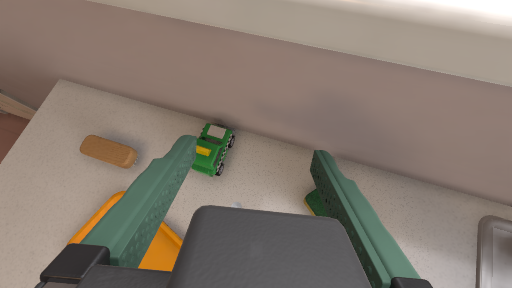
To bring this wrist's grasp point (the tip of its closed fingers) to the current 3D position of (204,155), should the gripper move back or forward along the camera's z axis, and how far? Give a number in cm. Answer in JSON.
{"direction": "forward", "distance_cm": 19.1}

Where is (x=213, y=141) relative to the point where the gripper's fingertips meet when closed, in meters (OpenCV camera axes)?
(-0.065, -0.011, 0.206)

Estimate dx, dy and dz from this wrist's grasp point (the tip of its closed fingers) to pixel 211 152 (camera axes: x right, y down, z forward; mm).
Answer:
(-66, 6, 192)

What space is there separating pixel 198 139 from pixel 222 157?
0.05 m

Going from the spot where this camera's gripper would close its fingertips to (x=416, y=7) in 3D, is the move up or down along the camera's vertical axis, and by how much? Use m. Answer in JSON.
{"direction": "up", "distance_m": 0.055}

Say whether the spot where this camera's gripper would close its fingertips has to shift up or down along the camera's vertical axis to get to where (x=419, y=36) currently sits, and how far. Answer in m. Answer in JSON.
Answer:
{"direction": "up", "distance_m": 0.048}

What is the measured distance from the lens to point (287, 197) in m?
0.38

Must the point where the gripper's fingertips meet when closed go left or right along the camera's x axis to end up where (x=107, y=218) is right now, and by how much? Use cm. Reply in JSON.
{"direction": "left", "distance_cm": 5.1}

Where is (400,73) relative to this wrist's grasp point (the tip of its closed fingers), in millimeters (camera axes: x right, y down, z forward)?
(115, -62, 21)

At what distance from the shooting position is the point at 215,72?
0.915 ft

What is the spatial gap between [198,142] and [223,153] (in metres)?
0.04

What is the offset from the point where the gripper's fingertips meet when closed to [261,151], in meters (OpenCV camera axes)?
(0.010, 0.006, 0.239)

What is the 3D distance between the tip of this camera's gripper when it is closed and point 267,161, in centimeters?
23.4

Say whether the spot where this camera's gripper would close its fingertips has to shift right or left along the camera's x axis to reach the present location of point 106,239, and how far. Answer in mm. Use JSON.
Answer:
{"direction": "left", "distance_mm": 47}

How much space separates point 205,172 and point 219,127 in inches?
3.01

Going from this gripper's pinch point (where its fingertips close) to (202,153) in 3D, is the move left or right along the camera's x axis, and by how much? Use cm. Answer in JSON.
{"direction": "left", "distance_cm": 7.9}

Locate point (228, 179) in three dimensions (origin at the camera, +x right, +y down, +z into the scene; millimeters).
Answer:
(-45, 58, 395)

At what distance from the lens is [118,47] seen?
0.983 feet

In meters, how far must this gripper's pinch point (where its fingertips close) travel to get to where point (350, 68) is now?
0.11

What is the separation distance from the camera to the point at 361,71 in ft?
0.66
